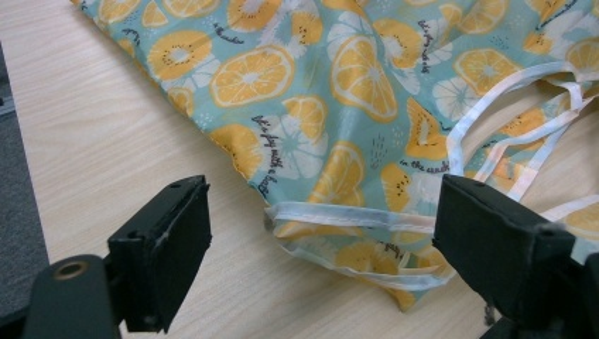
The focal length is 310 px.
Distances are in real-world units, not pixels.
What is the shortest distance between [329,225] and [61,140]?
195 mm

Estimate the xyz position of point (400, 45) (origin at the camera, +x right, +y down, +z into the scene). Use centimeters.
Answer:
(7.9, -9.7, 24.0)

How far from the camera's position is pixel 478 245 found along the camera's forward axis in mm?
80

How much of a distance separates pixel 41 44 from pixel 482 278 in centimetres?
35.0

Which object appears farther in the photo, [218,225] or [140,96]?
[140,96]

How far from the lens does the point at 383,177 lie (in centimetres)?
18.1

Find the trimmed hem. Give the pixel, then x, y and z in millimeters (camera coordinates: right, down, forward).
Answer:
(345, 215), at (22, 22, 148)

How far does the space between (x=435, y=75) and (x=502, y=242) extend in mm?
199

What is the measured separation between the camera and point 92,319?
49 mm

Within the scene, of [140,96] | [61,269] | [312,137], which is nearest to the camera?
[61,269]

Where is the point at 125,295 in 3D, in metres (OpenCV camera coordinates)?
(-0.038, 0.027, 0.066)

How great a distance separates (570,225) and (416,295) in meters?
0.121

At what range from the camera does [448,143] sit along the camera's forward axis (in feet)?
0.705

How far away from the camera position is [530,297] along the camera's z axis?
6.6cm

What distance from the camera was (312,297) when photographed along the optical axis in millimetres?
165

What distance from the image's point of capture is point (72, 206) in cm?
18.4

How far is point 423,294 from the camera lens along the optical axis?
0.535ft

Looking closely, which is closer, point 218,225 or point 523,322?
point 523,322
